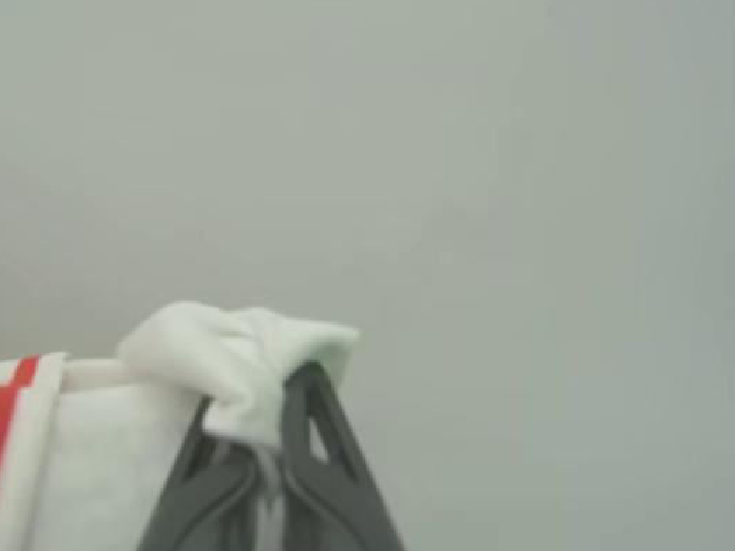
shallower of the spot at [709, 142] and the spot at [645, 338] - the spot at [709, 142]
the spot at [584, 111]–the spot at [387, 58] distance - 0.12m
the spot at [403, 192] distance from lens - 0.49m
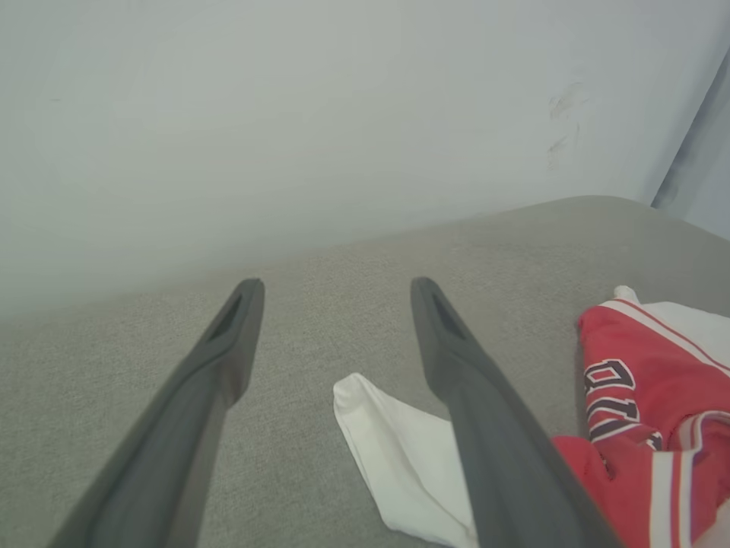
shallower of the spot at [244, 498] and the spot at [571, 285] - the spot at [244, 498]
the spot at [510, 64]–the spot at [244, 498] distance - 0.72m
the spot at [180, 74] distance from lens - 0.43m
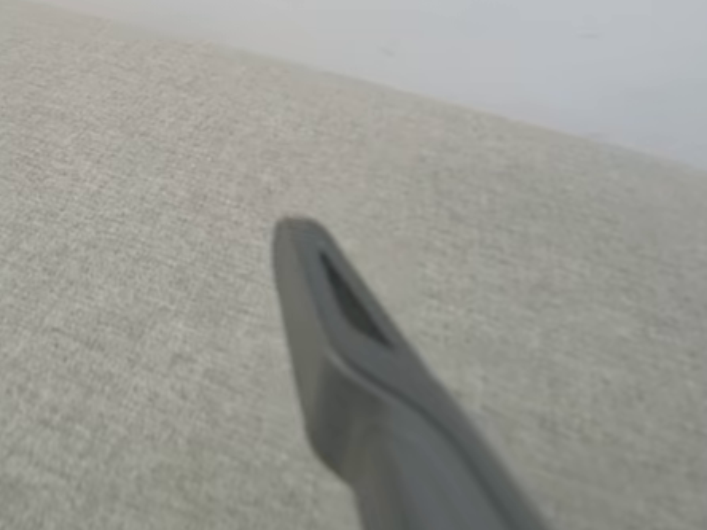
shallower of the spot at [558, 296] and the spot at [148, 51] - the spot at [558, 296]
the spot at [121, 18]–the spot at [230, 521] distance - 0.46m
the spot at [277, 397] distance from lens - 0.17m
